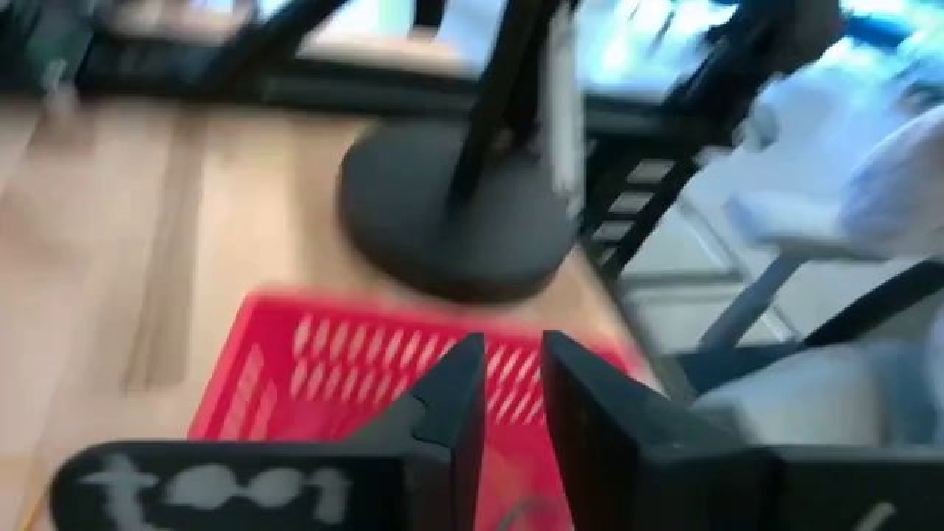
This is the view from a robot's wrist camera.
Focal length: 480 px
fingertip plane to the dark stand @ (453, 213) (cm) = 18.0
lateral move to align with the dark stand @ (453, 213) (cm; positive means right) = -2.4
